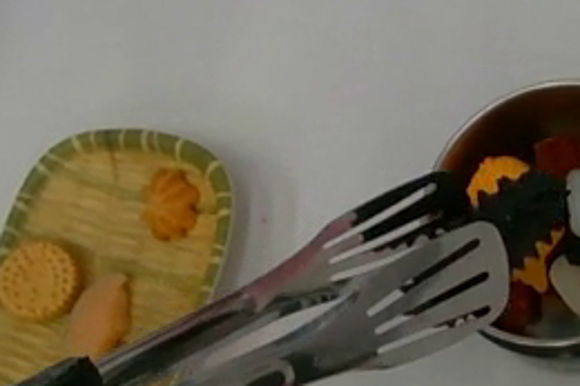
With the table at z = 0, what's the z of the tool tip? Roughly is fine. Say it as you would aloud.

Twenty-seven centimetres.

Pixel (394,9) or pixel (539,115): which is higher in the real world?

Pixel (539,115).

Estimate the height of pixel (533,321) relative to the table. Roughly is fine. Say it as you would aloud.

Two centimetres.

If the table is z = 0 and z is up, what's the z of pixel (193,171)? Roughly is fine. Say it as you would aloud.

Three centimetres.

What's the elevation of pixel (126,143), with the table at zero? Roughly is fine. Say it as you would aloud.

Three centimetres.

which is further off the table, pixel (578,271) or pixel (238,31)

Pixel (578,271).

